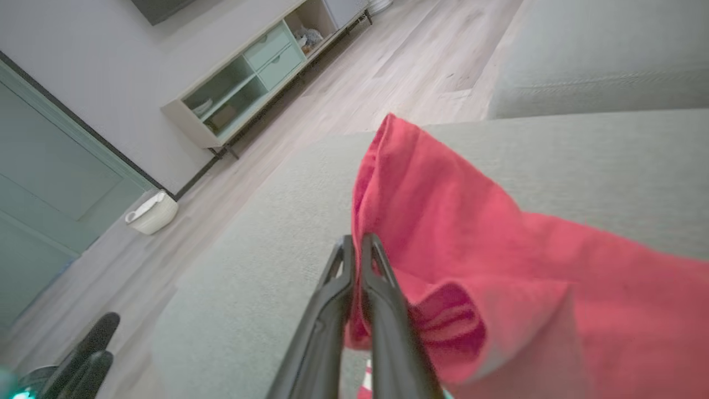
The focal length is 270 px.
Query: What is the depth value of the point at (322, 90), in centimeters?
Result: 202.5 cm
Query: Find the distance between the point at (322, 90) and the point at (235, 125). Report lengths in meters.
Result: 0.675 m
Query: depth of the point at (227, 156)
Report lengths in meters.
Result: 2.075 m
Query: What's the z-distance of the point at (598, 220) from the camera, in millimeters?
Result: 186 mm
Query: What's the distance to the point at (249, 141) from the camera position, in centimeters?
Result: 207.9 cm
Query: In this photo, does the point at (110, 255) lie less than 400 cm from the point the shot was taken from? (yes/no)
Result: yes
